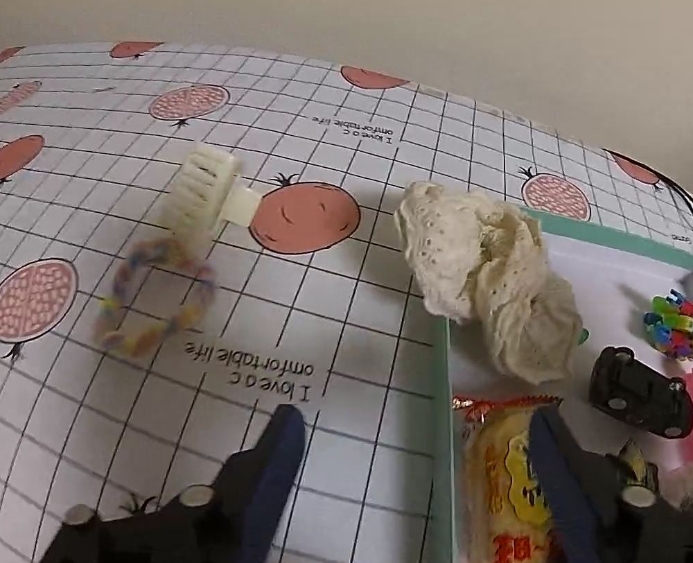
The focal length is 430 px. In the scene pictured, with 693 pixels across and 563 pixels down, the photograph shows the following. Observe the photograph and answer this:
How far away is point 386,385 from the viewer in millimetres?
204

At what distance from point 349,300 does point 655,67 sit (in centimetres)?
40.6

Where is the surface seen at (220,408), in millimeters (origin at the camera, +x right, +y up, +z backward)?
(-61, -58, -188)

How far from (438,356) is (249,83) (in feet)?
1.011

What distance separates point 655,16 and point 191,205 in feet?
1.477

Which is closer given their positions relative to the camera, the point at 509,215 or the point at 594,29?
the point at 509,215

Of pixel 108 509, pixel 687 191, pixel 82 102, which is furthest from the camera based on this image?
pixel 687 191

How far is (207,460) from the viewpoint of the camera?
17.3 cm

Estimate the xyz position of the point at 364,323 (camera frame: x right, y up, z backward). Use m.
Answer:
(0.009, -0.022, -0.224)

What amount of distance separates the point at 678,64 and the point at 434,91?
0.274 meters

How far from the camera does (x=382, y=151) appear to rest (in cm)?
31.6

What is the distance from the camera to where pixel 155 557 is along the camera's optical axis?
0.058m

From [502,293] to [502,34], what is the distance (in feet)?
1.076

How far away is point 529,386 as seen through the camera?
20.5 cm

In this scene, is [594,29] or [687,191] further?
[687,191]

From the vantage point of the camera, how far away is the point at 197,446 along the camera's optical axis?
176 millimetres

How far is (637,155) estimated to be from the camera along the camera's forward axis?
1.308ft

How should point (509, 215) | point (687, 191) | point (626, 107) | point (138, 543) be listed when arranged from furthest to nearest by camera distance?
point (687, 191) > point (626, 107) > point (509, 215) > point (138, 543)

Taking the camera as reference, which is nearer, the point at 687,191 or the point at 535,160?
the point at 535,160

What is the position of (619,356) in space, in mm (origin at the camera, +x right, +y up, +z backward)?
(145, -39, -191)

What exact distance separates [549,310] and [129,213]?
0.260 meters

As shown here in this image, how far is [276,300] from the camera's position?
0.746 feet

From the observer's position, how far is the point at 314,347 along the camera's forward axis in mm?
212
